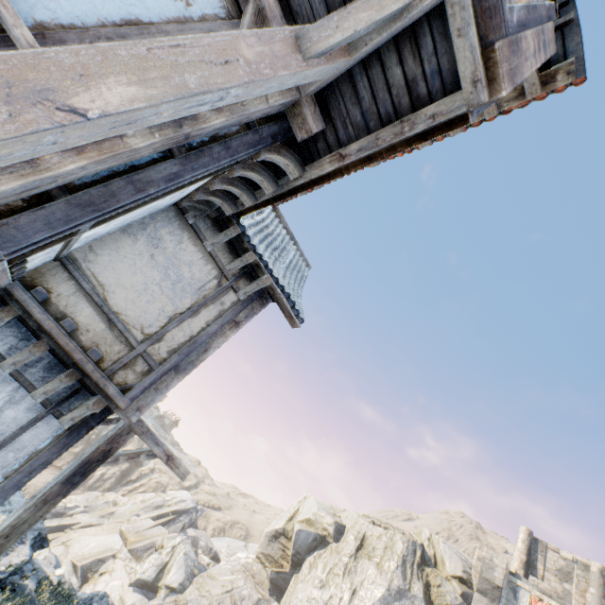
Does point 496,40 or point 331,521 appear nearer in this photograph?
point 496,40

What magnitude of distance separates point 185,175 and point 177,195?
1.48 m

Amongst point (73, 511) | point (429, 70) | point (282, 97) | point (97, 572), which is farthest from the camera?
point (73, 511)

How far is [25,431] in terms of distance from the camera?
3.91 m

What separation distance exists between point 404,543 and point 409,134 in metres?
33.8

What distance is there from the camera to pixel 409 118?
2598 mm

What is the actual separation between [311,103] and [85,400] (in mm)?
4856

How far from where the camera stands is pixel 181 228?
4867 millimetres

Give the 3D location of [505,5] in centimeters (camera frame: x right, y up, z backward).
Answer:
(135, 198, -202)

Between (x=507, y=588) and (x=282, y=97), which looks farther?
(x=507, y=588)

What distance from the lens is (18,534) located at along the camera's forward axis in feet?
12.5

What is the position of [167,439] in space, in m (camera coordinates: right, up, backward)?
(-31.92, -32.37, -71.69)

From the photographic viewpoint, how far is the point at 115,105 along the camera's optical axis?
130cm

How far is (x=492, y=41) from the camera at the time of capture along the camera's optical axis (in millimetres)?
2086

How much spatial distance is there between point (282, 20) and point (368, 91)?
3.32 ft

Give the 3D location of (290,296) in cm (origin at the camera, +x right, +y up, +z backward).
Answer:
(-23, 12, -589)

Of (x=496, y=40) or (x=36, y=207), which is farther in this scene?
(x=496, y=40)

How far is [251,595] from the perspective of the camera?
27078 mm

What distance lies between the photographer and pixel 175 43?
1.48 m

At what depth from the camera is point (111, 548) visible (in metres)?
28.4

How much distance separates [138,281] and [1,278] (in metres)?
1.88

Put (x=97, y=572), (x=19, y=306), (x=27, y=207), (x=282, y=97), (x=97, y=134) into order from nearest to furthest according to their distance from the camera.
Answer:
(x=97, y=134)
(x=27, y=207)
(x=282, y=97)
(x=19, y=306)
(x=97, y=572)

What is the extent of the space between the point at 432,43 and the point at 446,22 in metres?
0.14
